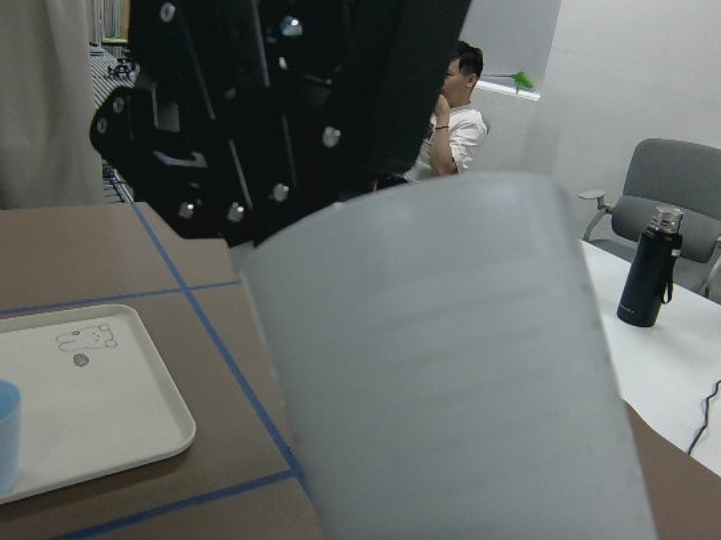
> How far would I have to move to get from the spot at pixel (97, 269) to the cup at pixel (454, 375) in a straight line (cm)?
89.6 cm
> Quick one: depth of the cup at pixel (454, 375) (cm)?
13.6 cm
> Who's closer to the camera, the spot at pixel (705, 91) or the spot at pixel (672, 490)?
the spot at pixel (672, 490)
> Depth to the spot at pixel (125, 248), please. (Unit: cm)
101.1 cm
